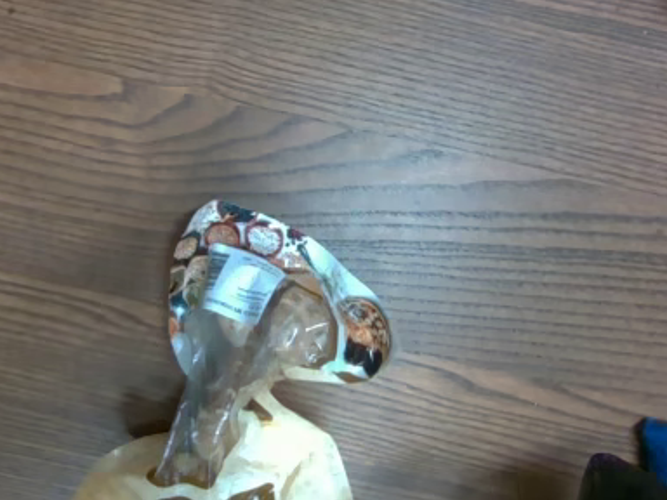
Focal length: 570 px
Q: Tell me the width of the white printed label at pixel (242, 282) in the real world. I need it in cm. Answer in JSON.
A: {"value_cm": 3.4}
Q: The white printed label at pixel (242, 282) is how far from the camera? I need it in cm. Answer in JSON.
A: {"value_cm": 29.0}
